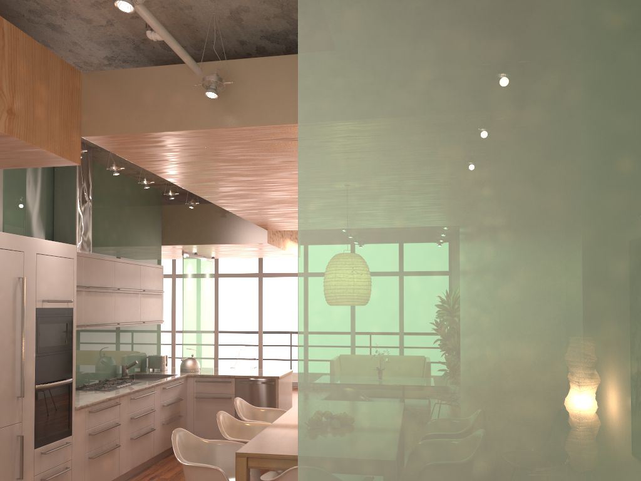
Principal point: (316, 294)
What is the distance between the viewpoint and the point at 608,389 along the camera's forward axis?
1.84 metres

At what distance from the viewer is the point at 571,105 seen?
6.18ft

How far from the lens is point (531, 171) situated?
1904 millimetres

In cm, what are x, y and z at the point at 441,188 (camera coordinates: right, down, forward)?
(44, -38, 196)

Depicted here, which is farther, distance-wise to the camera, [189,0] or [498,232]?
[189,0]

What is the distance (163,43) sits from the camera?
345cm

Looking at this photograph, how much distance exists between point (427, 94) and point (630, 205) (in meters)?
0.78

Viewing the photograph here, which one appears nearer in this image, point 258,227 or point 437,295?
point 437,295

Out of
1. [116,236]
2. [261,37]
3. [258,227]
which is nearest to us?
[261,37]

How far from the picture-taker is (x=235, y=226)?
25.1 ft

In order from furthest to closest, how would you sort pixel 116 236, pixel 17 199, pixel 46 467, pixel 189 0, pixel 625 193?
pixel 116 236 > pixel 17 199 > pixel 46 467 > pixel 189 0 > pixel 625 193

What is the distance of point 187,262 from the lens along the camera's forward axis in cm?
883

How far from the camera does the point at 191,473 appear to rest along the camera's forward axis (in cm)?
374

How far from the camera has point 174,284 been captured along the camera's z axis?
1251cm

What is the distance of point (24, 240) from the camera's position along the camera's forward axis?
4.12 m

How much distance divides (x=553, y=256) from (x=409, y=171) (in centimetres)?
57

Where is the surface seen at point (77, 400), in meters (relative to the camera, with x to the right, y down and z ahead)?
(-2.17, 0.97, 5.03)

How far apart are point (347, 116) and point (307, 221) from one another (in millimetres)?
409

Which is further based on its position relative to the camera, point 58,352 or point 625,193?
point 58,352

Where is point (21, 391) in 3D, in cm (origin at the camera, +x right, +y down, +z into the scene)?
(-215, 71, 403)

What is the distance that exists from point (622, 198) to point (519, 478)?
3.31ft

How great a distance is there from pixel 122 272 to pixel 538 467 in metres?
5.17

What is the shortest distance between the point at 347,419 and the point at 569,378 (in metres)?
0.78
